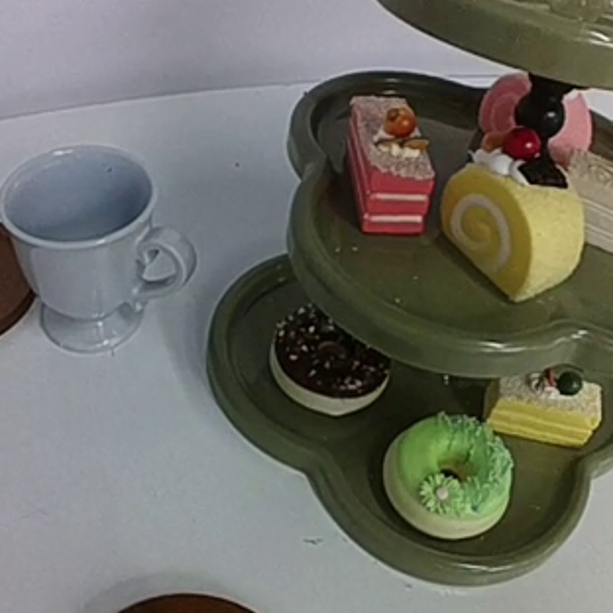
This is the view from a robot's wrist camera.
> To crop away whatever lies beyond the yellow roll at pixel column 523, row 232, on the side opposite the white mug at pixel column 73, row 205, which edge of the image would you trim, left or right?
right
> Starting from the middle of the photo, should the arm slide left or right to touch the yellow roll at pixel column 523, row 232?
right
